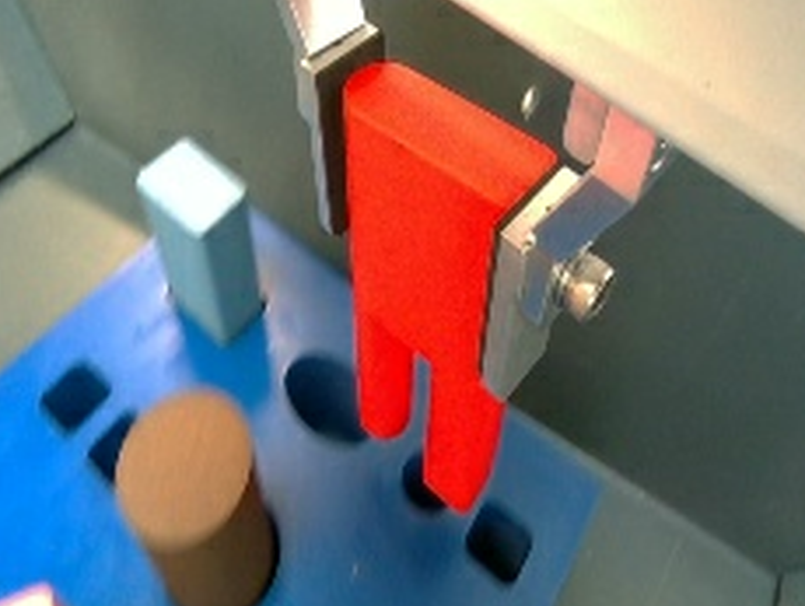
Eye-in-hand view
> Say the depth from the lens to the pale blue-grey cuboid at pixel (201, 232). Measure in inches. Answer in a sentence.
The camera sees the pale blue-grey cuboid at pixel (201, 232) at a depth of 8.3 in.
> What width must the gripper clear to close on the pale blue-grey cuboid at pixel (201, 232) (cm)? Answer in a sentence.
The estimated width of the pale blue-grey cuboid at pixel (201, 232) is 4.2 cm.
